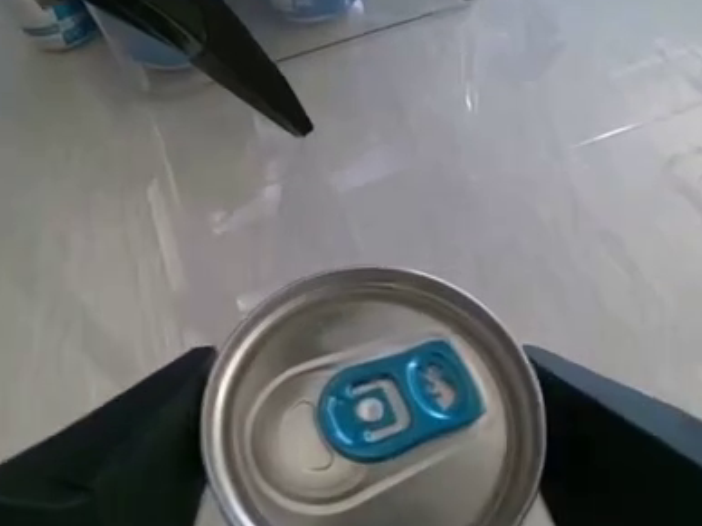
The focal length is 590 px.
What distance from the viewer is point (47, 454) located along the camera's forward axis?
6.3 centimetres

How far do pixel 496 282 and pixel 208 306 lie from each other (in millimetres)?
127

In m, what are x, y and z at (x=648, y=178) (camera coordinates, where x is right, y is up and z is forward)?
(0.142, 0.041, 0.288)

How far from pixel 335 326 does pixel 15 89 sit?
350mm

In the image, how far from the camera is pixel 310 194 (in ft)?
0.96

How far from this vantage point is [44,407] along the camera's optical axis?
234 mm

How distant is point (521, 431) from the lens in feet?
0.28

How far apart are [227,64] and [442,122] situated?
0.615ft

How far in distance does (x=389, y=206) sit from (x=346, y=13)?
0.15m

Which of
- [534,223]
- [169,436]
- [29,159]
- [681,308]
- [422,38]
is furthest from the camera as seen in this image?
[422,38]

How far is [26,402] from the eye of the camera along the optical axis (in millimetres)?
236

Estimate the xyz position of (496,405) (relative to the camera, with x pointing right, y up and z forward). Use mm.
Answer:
(21, -21, 88)

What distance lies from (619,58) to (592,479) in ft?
1.04

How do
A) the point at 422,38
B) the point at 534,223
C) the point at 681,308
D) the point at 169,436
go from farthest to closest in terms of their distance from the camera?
the point at 422,38 → the point at 534,223 → the point at 681,308 → the point at 169,436

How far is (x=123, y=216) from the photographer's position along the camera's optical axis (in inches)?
11.43

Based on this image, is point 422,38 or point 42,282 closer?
point 42,282

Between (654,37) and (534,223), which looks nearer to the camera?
(534,223)

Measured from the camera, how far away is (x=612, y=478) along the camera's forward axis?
0.08 m

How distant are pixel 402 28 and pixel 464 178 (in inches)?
4.99

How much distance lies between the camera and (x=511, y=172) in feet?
0.97

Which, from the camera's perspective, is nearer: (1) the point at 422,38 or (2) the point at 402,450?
(2) the point at 402,450

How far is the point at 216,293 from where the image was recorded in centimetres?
26.2

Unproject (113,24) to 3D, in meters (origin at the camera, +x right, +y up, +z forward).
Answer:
(-0.131, 0.131, 0.314)
